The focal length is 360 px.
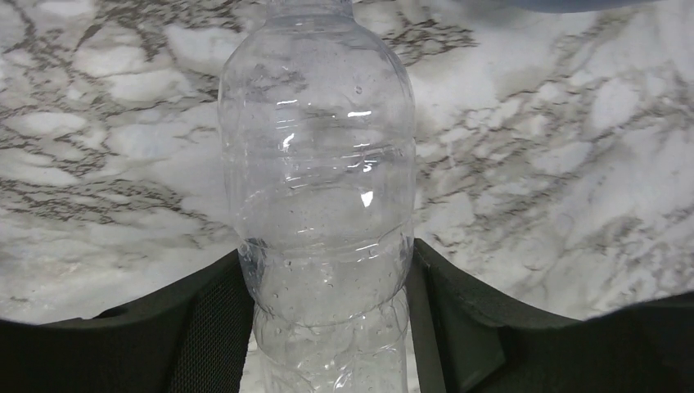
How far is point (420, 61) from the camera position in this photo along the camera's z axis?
22.0 centimetres

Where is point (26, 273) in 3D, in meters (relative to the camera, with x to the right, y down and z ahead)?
(-0.147, 0.033, 0.159)

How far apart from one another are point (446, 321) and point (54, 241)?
176 mm

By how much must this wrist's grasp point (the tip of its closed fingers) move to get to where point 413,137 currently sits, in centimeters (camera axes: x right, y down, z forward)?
(4.8, -6.0, 8.1)

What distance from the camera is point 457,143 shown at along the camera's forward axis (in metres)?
0.248

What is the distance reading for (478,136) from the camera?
0.834 ft

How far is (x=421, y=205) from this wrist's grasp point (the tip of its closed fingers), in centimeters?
11.4

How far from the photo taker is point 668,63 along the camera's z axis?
0.334 metres

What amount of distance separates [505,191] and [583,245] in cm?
13.5

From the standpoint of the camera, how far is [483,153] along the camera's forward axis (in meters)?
0.261

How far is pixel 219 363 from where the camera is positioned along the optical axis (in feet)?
0.313

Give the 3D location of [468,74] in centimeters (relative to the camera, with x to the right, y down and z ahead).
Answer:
(7.9, -8.5, 23.7)

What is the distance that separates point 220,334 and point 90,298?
12.1 centimetres

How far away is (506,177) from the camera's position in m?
0.277

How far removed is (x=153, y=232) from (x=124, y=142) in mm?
45

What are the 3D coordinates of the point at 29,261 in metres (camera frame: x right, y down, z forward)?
(-0.145, 0.027, 0.159)

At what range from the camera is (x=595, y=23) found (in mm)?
279

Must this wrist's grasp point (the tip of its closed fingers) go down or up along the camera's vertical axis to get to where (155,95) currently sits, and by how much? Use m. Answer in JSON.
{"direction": "up", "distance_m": 0.068}

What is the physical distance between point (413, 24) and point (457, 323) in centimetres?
19.0

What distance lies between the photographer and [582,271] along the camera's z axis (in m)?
0.358

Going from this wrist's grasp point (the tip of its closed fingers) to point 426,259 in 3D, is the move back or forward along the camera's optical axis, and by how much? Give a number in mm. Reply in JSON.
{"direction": "back", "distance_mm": 34}

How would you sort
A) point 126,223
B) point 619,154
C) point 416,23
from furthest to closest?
1. point 619,154
2. point 416,23
3. point 126,223

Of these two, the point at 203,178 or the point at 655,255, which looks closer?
the point at 203,178

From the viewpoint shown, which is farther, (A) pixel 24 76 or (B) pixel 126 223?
(B) pixel 126 223

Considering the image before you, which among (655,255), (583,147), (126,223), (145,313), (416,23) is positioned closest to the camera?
(145,313)

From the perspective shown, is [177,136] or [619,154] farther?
[619,154]

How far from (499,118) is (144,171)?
0.232 m
